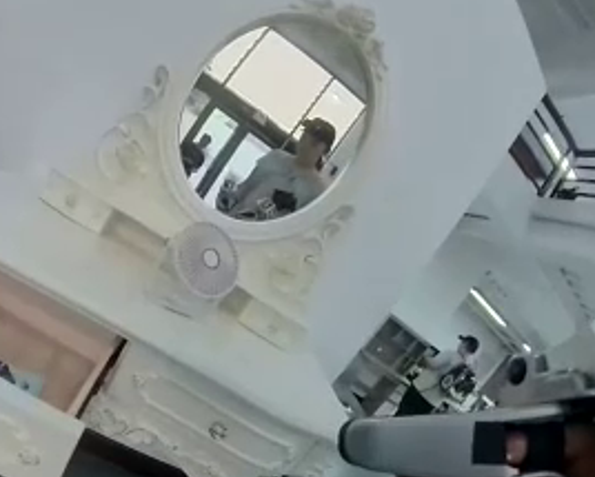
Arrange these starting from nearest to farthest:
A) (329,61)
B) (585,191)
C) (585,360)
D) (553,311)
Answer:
(585,360)
(329,61)
(585,191)
(553,311)

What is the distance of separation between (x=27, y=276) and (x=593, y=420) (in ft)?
2.032

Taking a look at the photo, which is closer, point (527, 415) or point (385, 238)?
point (527, 415)

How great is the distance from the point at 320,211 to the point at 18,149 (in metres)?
0.832

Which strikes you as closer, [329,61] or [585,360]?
[585,360]

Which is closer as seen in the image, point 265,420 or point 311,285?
point 265,420

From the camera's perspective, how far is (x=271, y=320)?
2.638ft

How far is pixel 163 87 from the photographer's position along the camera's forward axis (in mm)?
799

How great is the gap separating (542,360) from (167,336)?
502 mm

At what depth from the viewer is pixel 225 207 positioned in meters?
0.897

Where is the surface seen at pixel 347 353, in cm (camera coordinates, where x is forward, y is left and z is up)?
(103.6, -16.6, -37.1)

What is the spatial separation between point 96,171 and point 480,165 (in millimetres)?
1148

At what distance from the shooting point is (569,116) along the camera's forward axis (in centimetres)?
309.6

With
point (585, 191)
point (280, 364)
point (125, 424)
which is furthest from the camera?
point (585, 191)

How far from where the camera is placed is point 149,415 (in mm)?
496

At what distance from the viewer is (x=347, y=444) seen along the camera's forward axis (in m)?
0.142

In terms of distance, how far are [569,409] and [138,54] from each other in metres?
1.010

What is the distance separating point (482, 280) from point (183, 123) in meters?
4.559

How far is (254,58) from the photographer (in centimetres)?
87.0

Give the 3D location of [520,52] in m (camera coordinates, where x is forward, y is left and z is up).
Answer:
(1.046, -0.776, 0.695)

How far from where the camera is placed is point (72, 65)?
0.759m

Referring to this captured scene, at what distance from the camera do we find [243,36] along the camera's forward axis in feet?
2.764

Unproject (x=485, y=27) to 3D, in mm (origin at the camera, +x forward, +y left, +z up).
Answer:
(981, -600, 714)
